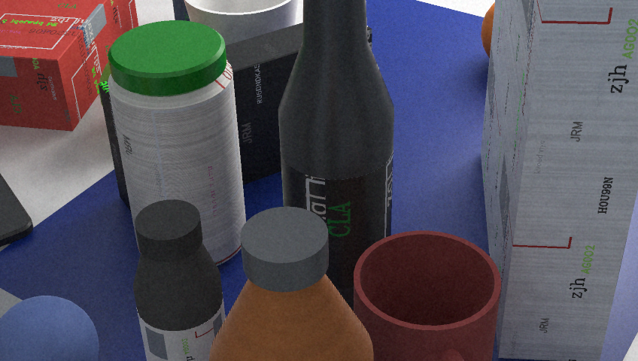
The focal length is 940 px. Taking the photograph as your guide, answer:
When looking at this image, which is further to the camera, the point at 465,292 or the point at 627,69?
the point at 465,292

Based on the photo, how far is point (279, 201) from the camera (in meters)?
0.649

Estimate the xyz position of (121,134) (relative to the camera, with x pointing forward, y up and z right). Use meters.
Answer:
(0.540, 0.026, -0.113)

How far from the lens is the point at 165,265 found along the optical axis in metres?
0.432

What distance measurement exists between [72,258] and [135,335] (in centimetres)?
8.6

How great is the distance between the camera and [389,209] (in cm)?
51.0

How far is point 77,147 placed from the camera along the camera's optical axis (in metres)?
0.709

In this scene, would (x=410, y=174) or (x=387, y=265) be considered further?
(x=410, y=174)

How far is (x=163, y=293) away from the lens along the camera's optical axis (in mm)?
437

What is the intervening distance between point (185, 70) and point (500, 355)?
23.5 centimetres

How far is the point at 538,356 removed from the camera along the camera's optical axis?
524 mm

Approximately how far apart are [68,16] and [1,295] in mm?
292

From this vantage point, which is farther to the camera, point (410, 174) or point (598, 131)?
point (410, 174)

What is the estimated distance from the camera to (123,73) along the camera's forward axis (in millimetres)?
510

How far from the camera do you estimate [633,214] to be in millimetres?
628

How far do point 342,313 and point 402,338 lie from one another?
0.094 metres

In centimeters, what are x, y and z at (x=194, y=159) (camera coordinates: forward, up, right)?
(53.6, 1.2, -7.1)
